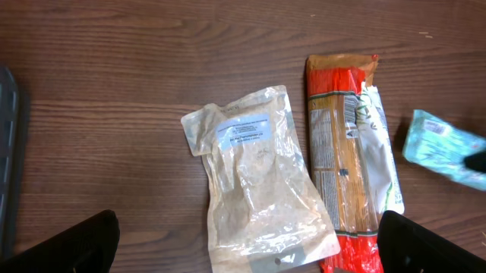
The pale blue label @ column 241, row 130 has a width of 32 millimeters.
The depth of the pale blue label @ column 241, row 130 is 308 millimeters.
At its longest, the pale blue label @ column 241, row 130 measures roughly 72 millimeters.
